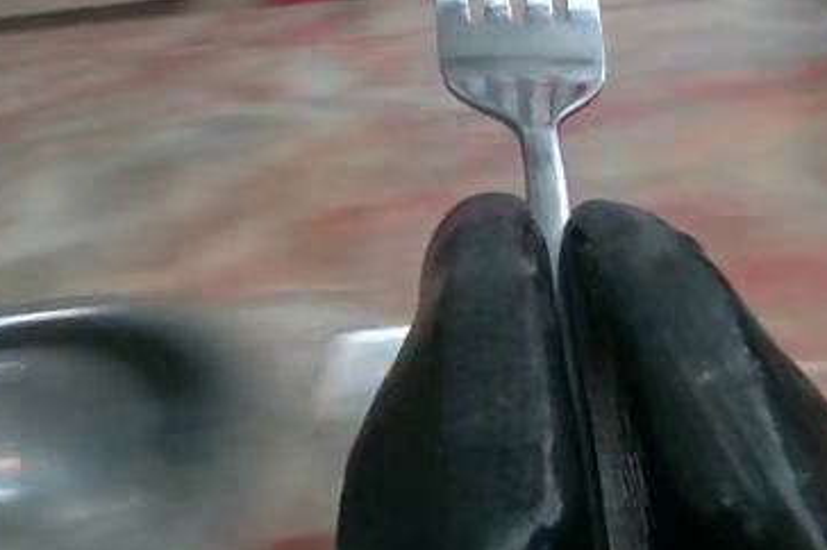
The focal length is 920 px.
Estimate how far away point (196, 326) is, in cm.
26.7
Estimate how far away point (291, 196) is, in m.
0.478
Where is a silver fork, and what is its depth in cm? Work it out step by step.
Position in the image: (525, 64)
Opposite edges: (440, 43), (601, 29)
Size in the image = √((601 − 440)² + (43 − 29)²) = 162 px
Physical size ≈ 2.3 cm
Distance = focal length × physical size / size in the image = 920 × 2.3 / 162 = 13.1 cm
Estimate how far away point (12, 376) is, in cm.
26.2
